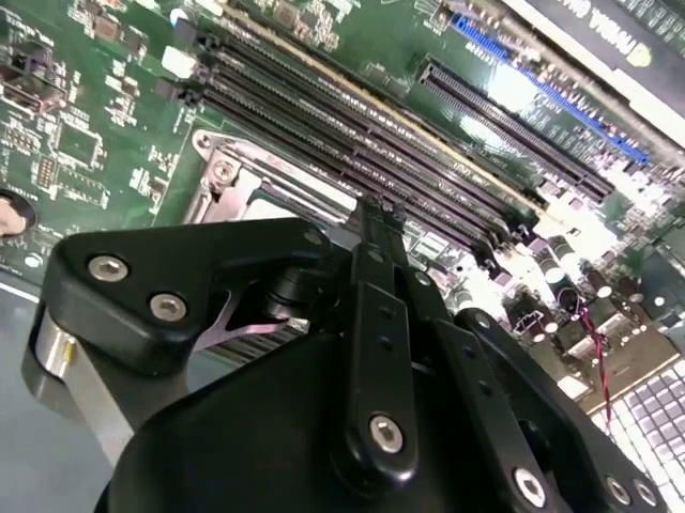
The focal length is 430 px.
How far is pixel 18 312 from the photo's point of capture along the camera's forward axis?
205mm

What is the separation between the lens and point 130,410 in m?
0.06

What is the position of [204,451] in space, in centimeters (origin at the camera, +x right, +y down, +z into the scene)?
(-1.8, 2.6, 5.6)

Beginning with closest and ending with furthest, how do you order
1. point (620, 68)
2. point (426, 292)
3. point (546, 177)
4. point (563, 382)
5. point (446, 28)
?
point (620, 68)
point (426, 292)
point (446, 28)
point (546, 177)
point (563, 382)

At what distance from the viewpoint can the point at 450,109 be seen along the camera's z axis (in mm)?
157

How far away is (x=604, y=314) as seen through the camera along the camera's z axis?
197mm

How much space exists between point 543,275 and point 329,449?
159 millimetres

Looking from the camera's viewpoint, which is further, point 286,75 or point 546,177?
point 546,177

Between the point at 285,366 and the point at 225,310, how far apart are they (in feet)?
0.09

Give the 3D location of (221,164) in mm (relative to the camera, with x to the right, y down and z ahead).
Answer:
(-47, -36, 168)

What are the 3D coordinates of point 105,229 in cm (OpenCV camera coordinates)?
(-10.9, -1.2, 19.6)

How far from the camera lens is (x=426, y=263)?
0.20m

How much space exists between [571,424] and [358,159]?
4.55 inches

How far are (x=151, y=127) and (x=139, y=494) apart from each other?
0.498 feet

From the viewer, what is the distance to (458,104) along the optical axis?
14.7cm

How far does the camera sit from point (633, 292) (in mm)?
190

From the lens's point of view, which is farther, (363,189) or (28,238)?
(28,238)

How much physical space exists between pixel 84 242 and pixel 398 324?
6.2 cm

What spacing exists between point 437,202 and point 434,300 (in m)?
0.07

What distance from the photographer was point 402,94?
0.16m

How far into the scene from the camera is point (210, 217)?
182 mm

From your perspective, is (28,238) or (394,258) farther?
(28,238)

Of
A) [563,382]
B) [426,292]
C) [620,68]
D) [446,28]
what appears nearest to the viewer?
[620,68]
